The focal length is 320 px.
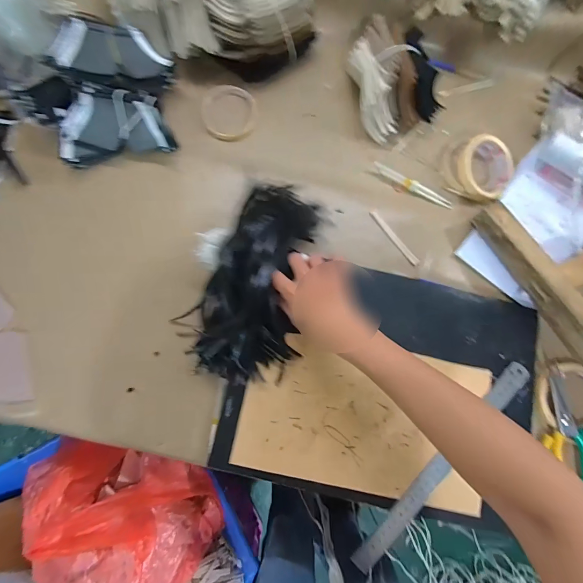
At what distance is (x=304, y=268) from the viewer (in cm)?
38.7

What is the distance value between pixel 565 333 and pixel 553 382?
0.230 ft

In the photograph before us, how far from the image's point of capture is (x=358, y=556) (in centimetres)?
38.0

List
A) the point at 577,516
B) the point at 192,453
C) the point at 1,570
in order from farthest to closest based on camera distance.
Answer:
1. the point at 1,570
2. the point at 192,453
3. the point at 577,516

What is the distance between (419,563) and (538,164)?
1.188 m

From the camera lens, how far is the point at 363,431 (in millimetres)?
411

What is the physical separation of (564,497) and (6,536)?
2.826ft

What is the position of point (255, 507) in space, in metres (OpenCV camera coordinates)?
(-0.120, 0.711, 1.048)

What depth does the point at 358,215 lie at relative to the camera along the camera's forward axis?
47.5 centimetres

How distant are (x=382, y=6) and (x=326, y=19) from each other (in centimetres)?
8.9

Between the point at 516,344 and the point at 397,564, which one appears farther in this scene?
the point at 397,564

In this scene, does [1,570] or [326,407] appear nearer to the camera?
[326,407]

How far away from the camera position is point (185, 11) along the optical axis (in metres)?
0.445

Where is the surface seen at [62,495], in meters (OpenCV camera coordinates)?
(-0.337, 0.300, 0.467)

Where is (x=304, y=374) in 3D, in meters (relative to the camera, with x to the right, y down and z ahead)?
(0.017, 0.109, 0.418)

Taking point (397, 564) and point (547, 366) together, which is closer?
point (547, 366)

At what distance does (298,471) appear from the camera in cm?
40.0

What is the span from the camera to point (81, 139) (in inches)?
17.46

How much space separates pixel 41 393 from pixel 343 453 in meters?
0.430

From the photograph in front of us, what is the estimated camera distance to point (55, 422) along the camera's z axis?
45.5 centimetres

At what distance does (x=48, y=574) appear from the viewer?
0.507m

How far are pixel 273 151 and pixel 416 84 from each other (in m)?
0.221

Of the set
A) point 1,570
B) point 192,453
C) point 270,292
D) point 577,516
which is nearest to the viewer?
point 577,516
